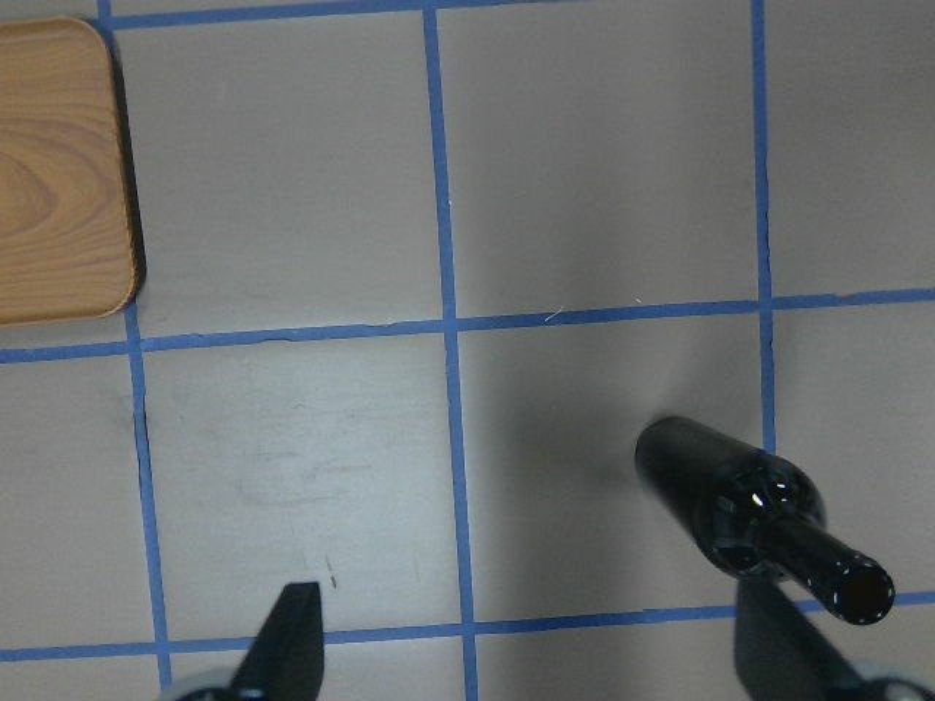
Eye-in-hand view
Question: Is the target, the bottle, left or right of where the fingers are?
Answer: right

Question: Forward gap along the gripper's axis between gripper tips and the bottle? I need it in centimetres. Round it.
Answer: approx. 18 cm

